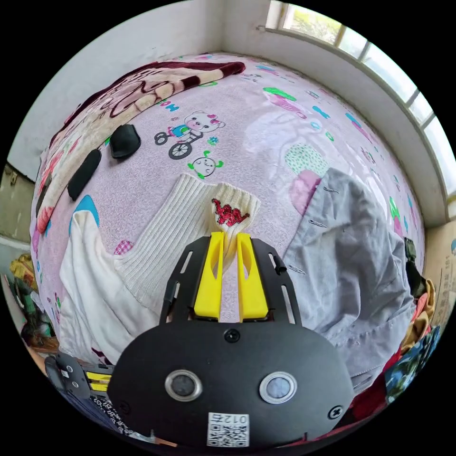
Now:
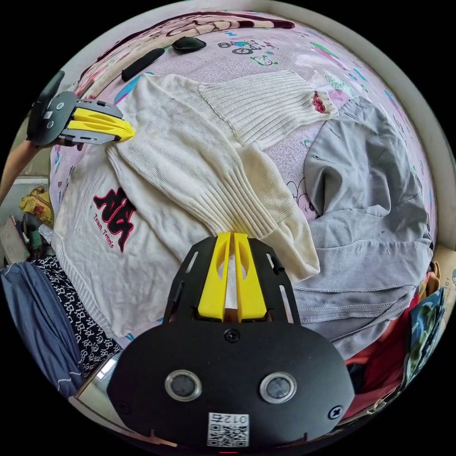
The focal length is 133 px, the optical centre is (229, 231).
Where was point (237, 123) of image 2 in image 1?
hidden
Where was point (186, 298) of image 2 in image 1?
on the gripper
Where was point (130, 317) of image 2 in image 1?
out of view
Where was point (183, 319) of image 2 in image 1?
on the gripper
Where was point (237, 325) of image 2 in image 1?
on the gripper
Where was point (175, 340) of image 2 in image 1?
on the gripper
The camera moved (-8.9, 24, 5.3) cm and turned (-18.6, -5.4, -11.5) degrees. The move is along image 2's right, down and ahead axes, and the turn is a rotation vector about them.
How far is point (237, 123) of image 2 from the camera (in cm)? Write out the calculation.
Match in image 1: hidden, so can't triangulate
Depth by eye ≈ 19.5 cm
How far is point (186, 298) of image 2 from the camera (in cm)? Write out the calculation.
Match in image 1: it moves with the camera, so can't triangulate
Depth by eye ≈ 6.3 cm
